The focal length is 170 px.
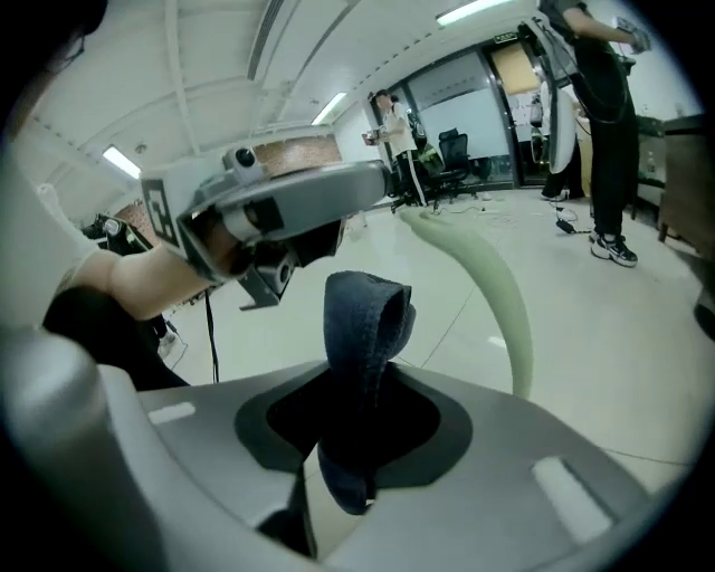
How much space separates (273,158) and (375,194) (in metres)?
4.695

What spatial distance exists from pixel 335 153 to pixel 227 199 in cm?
534.7

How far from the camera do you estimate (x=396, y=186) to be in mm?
2615

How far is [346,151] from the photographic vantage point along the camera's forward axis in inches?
154.37

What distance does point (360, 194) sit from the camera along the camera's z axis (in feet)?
0.287

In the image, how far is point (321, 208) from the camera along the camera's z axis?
9.0 cm

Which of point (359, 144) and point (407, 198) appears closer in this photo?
point (407, 198)

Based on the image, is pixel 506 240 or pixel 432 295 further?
pixel 506 240

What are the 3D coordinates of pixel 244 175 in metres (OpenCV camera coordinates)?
(-0.091, -0.083, 0.107)

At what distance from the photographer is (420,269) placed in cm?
81.6

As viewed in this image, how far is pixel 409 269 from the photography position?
850mm

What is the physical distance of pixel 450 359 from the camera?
37.6 centimetres

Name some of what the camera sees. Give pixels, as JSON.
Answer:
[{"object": "handle", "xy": [503, 303]}]

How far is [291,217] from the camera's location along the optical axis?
9.2 cm

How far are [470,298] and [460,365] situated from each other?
26.7 centimetres

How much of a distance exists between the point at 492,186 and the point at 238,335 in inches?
153.14

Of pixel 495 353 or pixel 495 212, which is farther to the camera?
pixel 495 212

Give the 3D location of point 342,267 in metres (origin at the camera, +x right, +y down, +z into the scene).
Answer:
(-0.112, -0.092, 1.210)
